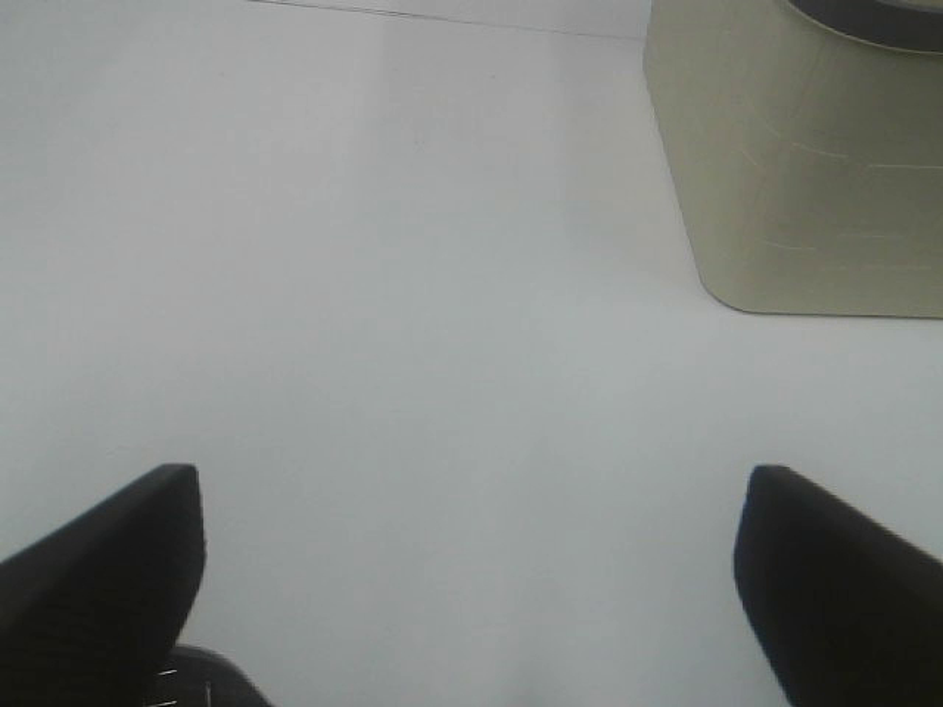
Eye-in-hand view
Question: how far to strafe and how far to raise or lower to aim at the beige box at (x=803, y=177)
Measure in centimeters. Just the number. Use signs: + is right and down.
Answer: [+17.6, -0.9]

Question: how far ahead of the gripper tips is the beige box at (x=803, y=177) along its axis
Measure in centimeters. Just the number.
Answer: 27.8

